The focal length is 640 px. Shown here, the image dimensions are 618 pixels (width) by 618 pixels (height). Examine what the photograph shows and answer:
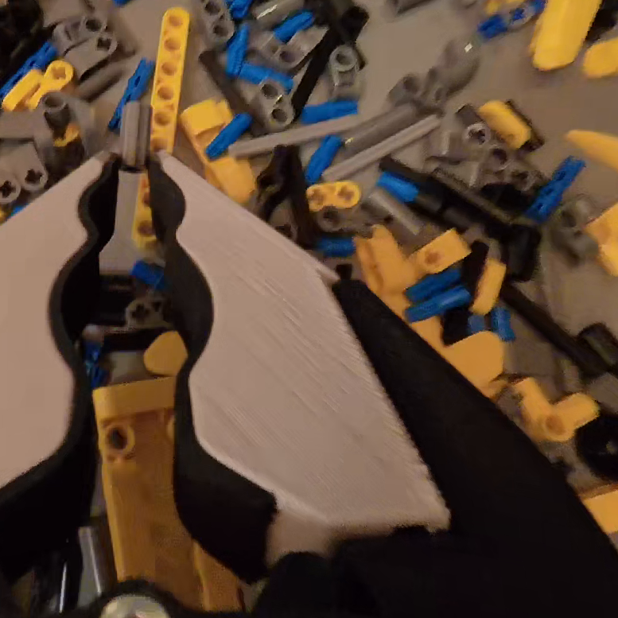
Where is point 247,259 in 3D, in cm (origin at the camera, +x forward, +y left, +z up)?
(10.2, 1.1, 0.8)

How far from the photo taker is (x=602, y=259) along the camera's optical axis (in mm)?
199

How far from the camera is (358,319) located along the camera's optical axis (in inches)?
3.75

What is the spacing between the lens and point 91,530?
0.468 ft

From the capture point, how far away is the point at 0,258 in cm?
9.1

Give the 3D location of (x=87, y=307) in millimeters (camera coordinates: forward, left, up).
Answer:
(100, 37, 0)

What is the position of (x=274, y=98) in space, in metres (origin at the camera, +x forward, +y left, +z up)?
(0.181, 0.011, 0.061)

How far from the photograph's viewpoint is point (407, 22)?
20.4cm

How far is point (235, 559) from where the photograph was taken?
0.258 ft

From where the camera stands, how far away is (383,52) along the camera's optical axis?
199 mm

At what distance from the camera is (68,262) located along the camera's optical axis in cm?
9.3

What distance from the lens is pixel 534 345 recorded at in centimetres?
18.4
